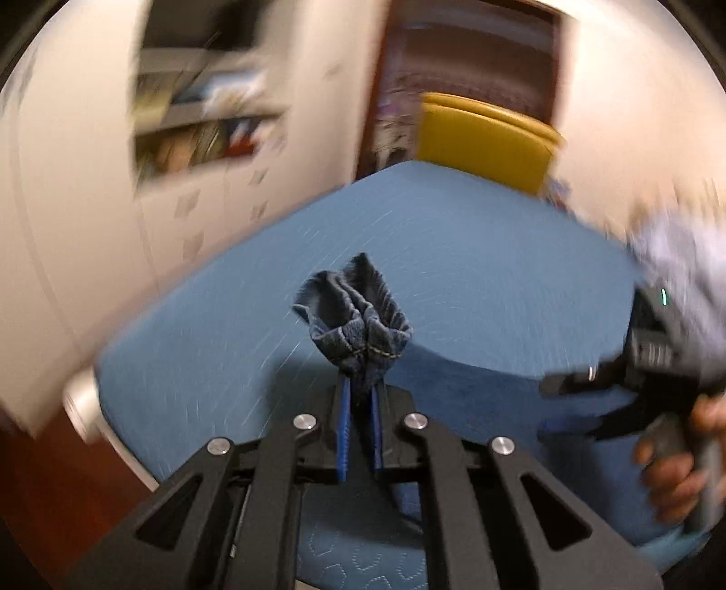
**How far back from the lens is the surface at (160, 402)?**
About 21.9 centimetres.

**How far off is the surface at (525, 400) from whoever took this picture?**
I'd say 28.0 centimetres.

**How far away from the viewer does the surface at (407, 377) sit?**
29.0 centimetres from the camera.

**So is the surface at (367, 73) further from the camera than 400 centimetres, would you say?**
no

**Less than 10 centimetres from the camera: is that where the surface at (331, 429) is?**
yes

